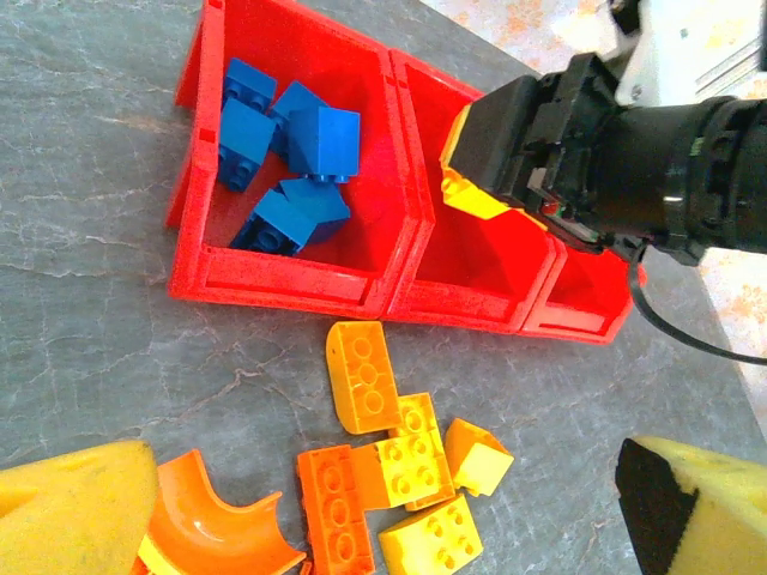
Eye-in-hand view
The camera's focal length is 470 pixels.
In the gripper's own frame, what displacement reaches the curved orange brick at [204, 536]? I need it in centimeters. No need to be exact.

8 left; 11 down; 6 forward

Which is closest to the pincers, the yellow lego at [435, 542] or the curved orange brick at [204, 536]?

curved orange brick

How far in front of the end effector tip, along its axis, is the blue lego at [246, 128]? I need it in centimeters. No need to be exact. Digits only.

22

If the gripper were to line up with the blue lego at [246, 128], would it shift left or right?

left

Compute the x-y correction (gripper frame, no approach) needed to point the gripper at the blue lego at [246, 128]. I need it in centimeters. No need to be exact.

8 left; 4 up

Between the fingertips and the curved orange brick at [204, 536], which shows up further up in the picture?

the fingertips

